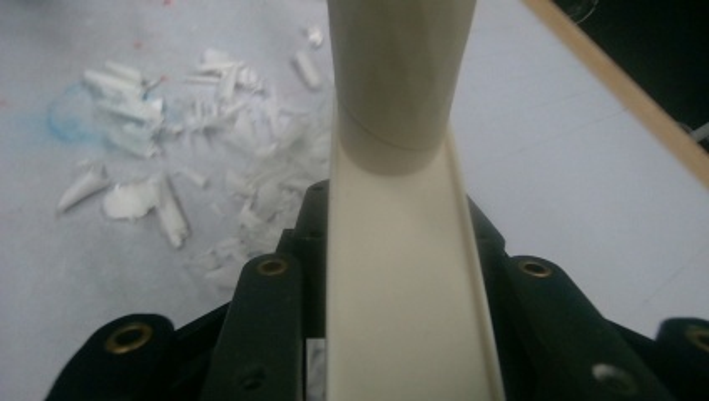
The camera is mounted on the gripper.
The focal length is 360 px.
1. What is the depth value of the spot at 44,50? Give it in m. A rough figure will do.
0.19 m
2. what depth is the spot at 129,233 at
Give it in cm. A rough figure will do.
16 cm
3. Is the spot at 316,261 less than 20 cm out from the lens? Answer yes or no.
Yes
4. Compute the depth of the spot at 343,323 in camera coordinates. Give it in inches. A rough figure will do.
3 in
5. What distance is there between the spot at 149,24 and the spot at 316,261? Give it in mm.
216 mm
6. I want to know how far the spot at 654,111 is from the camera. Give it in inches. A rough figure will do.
15 in
